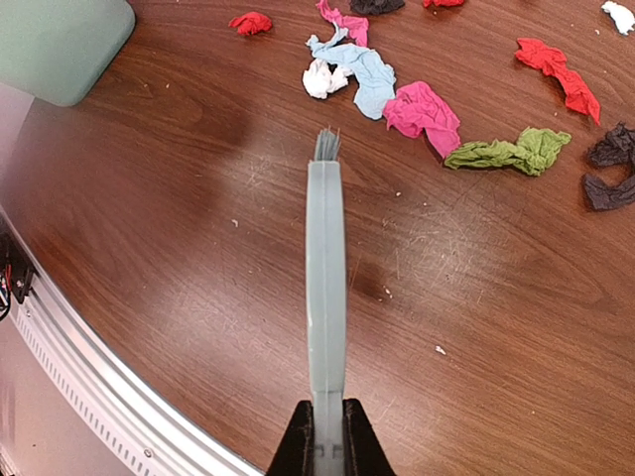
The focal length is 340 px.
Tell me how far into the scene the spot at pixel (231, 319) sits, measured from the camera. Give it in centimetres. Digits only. 27.8
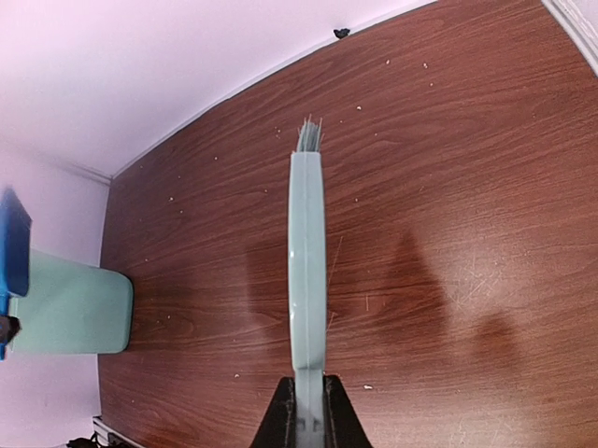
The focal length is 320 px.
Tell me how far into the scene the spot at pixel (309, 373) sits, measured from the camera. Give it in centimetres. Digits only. 8.1
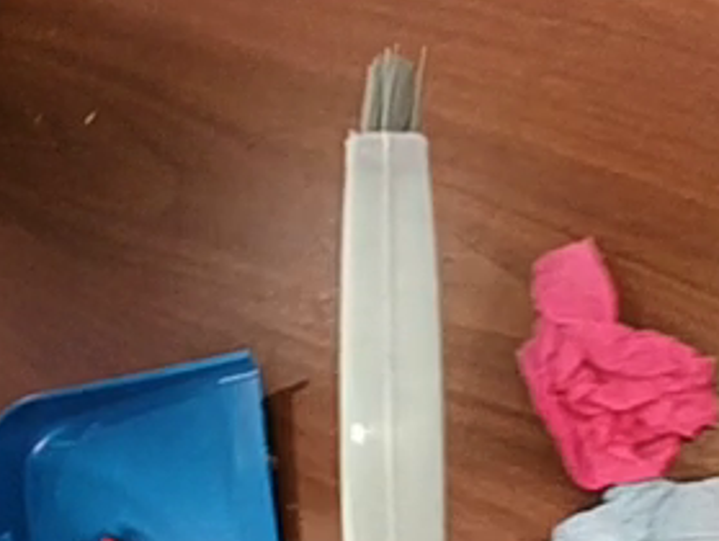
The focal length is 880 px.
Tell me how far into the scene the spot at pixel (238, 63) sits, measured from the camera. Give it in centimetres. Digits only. 35.7
